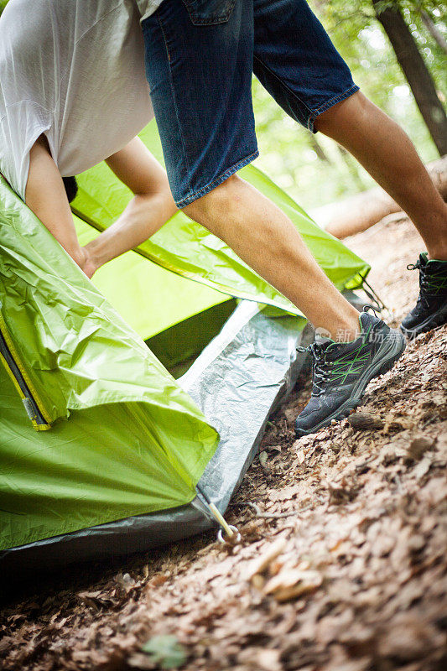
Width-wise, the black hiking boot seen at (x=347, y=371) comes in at 12.7 cm.
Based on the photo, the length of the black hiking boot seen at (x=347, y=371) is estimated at 27.0 cm.
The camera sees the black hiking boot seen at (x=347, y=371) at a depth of 102.8 cm.
